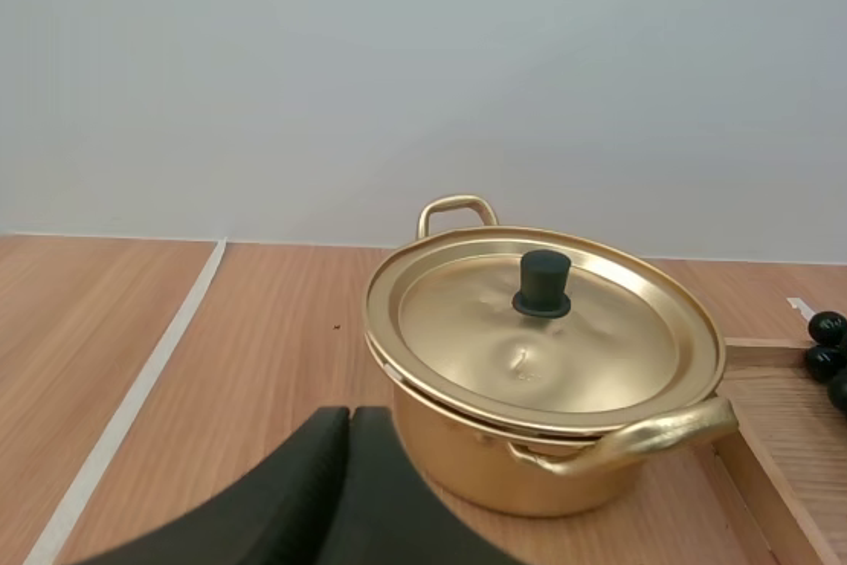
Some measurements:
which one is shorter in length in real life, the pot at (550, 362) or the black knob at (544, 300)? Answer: the black knob
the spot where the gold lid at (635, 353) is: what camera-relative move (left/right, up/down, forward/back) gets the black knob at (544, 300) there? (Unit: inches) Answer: right: 1.5 inches; down: 0.9 inches; back: 0.4 inches
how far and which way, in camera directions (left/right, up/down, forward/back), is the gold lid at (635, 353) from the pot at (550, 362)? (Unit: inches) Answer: right: 1.6 inches; up: 0.1 inches; forward: 0.4 inches
